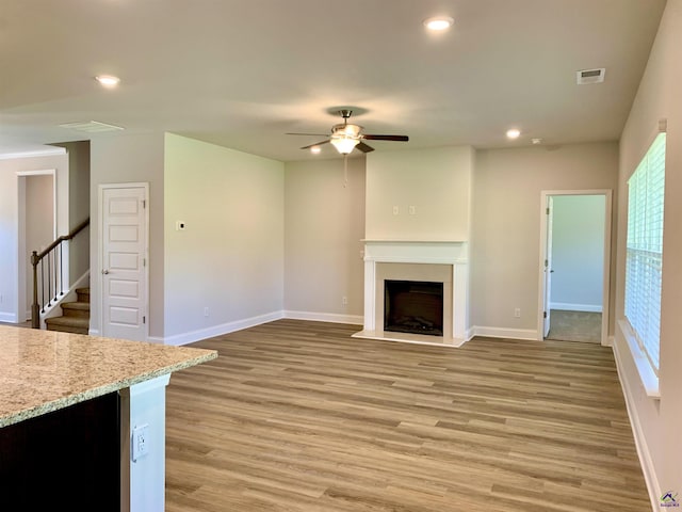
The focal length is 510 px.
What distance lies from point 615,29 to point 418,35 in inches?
46.0

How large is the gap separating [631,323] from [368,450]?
8.13 ft

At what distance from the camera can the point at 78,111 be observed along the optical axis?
17.1 ft

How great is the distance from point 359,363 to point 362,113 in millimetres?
2692

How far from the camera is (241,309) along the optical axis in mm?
7797

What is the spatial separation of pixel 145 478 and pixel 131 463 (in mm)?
100

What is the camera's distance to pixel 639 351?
143 inches

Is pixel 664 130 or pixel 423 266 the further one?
pixel 423 266

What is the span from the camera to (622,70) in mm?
3797

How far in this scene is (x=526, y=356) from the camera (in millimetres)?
6094

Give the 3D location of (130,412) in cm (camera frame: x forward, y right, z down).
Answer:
(175, -72, 53)

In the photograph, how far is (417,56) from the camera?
3520mm

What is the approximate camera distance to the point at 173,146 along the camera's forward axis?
6.37 m

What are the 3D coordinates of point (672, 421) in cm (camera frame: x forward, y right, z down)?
(222, 144, 72)

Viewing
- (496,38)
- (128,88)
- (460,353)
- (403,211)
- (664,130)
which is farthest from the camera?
(403,211)

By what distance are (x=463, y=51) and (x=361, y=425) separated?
2727mm

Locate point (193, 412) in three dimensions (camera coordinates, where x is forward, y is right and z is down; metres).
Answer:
(4.07, -1.17, 1.24)

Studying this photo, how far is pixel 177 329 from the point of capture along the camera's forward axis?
258 inches

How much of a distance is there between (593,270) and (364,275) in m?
5.13

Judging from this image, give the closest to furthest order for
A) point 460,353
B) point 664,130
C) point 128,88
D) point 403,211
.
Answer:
point 664,130
point 128,88
point 460,353
point 403,211

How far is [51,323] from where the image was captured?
24.1 ft

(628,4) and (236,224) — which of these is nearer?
(628,4)
